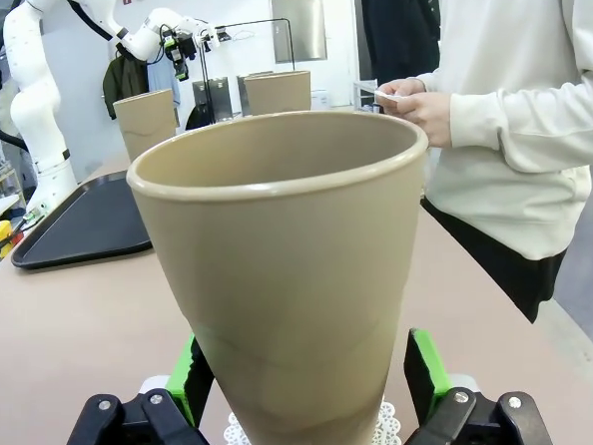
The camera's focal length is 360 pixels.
1. depth of pixel (136,257)
Tell me briefly.
It's about 37.4 centimeters away.
2. Is pixel (272,65) nearer than 580 centimeters to the camera or not?
yes
3. Which would the camera see as farther away: pixel (150,412) or pixel (55,281)? Tell me briefly.
Pixel (55,281) lies farther out.
4. I'd like to know which is nearer the camera: pixel (220,116) or pixel (124,333). Tell me briefly.
Pixel (124,333) is nearer the lens.
5. How far is pixel (82,69) from where the picture was taken? Tell me briefly.
348.6 centimeters from the camera.
6. How much is the distance from pixel (150,412) to pixel (136,257)? Tell me briefly.
My estimate is 32.1 centimeters.
